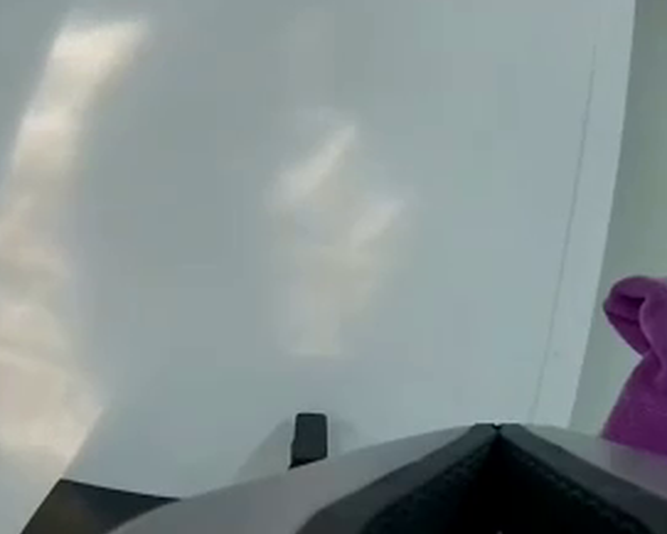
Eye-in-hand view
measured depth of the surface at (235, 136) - 520 mm.
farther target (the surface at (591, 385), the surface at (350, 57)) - The surface at (591, 385).
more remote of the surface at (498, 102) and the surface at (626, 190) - The surface at (626, 190).
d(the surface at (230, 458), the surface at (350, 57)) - 617 mm.
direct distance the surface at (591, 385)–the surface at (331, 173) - 830 mm.
